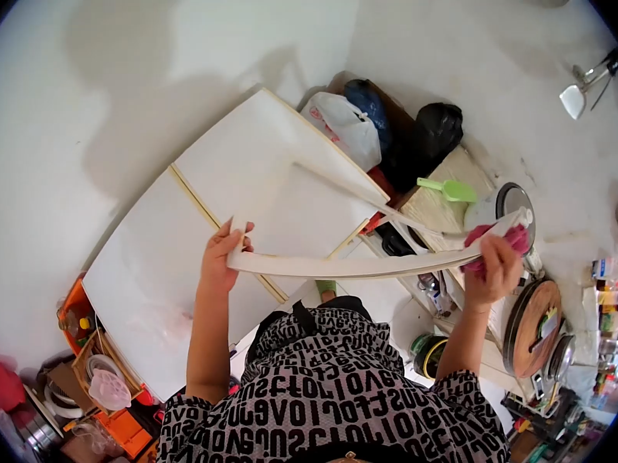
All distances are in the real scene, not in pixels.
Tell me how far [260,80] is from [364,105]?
0.46 meters

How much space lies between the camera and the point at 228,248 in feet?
1.22

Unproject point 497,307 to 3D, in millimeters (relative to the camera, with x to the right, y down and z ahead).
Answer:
(768, 309, 703)

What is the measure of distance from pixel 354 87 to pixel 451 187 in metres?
0.60

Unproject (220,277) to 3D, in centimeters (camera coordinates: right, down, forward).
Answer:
(-14.7, 7.6, 37.0)

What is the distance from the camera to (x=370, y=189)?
0.60 meters

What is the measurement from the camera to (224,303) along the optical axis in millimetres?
376

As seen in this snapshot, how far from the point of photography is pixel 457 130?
2.261 ft

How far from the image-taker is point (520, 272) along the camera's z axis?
23.1cm

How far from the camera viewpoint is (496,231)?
24.8 cm

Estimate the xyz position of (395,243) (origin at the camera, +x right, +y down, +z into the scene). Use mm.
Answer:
(441, 60, 1160)

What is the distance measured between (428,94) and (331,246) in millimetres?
740

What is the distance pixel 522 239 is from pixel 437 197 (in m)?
0.57

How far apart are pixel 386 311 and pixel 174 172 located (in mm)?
1252

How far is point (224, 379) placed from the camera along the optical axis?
32.0cm

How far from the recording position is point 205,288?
1.182 feet

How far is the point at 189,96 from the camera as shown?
0.56 metres
